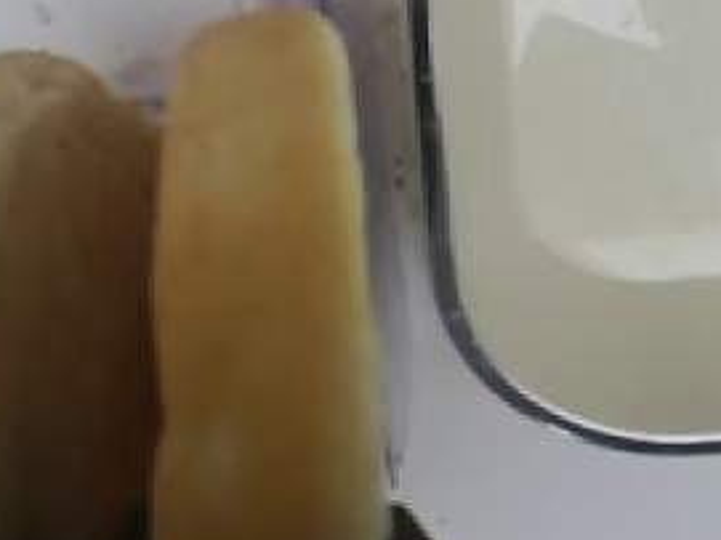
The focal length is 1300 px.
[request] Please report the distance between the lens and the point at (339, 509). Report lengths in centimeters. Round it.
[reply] Approximately 9 cm.
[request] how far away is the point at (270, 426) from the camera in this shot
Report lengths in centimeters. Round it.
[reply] Approximately 9 cm.
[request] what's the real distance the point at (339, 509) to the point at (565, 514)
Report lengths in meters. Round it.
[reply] Approximately 0.13 m.
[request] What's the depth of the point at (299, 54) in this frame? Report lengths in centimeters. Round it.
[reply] Approximately 10 cm.
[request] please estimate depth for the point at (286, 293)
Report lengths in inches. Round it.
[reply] Approximately 4 in.
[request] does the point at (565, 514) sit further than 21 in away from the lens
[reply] No.
